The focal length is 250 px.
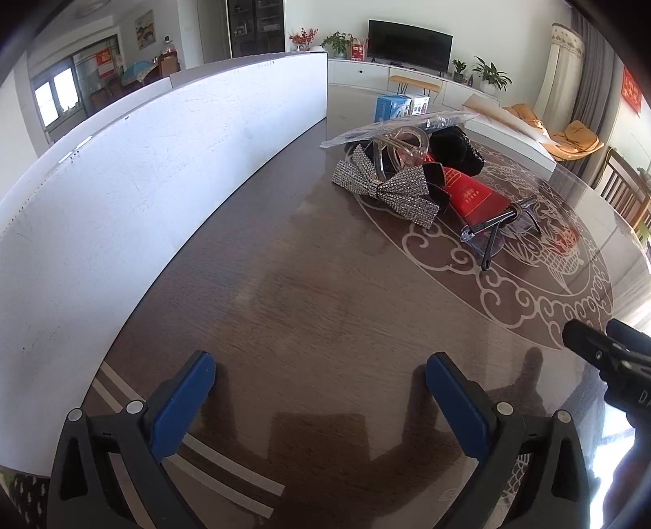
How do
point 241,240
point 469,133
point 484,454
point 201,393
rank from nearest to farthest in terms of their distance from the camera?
1. point 484,454
2. point 201,393
3. point 241,240
4. point 469,133

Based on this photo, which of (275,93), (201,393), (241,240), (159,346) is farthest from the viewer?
(275,93)

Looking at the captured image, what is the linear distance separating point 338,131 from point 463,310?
0.25 m

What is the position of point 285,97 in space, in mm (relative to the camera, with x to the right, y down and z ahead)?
(-38, -166, 207)

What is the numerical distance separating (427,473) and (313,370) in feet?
0.25

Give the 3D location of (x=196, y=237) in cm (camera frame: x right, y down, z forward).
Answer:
(-9.2, -2.1, 16.3)

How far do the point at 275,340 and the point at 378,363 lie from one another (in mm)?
52

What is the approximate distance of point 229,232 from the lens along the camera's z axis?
0.543 ft

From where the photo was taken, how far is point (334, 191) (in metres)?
0.20

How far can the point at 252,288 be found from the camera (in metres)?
0.14

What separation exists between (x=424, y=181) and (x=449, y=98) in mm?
2721

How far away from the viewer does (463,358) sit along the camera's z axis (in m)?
0.11

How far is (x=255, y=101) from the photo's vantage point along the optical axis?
0.17 meters

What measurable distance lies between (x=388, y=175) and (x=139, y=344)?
0.20 m

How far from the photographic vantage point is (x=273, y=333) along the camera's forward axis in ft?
0.40

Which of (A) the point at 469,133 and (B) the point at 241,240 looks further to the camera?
(A) the point at 469,133

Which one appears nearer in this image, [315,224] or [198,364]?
[198,364]

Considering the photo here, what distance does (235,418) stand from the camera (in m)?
0.09

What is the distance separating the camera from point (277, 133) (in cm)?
22.1

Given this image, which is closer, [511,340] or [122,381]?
[122,381]

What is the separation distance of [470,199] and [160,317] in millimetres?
226

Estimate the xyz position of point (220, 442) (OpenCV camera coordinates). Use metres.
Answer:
(-0.047, 0.080, 0.085)

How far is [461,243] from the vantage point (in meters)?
0.17
